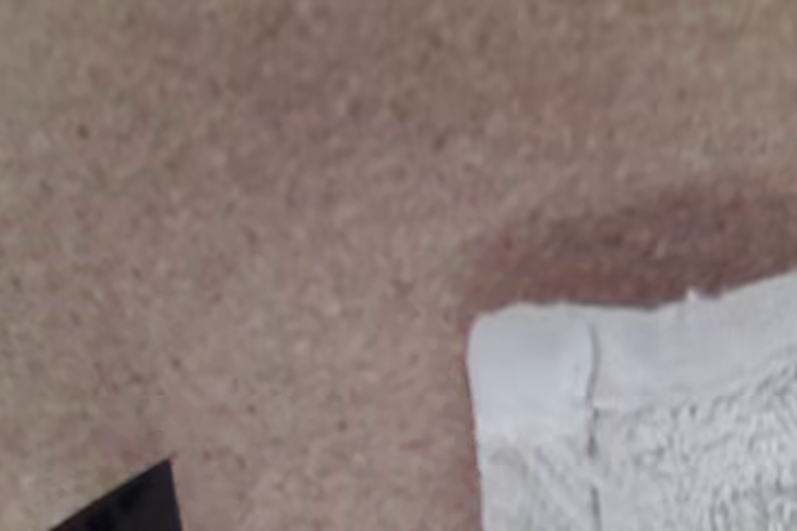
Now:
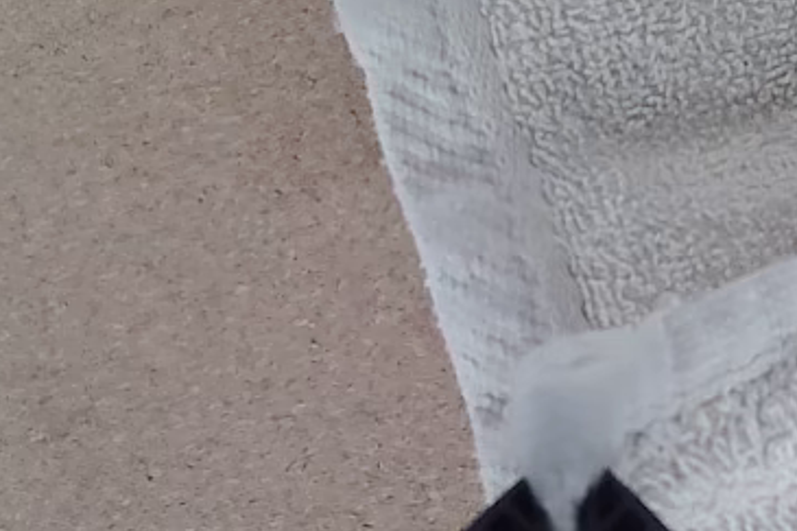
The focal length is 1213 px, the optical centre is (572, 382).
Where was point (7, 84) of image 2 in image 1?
out of view
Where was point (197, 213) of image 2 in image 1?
out of view
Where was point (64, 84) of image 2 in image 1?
out of view
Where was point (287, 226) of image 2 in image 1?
out of view
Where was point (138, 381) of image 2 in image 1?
out of view
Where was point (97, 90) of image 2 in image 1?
out of view
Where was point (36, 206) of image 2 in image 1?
out of view
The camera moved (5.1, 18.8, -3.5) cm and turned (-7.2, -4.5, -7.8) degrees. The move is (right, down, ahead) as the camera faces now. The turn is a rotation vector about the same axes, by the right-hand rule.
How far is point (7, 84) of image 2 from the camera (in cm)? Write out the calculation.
In image 1: out of view, so can't triangulate
Depth ≈ 19.8 cm
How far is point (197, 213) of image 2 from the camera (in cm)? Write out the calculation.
In image 1: out of view, so can't triangulate
Depth ≈ 20.3 cm
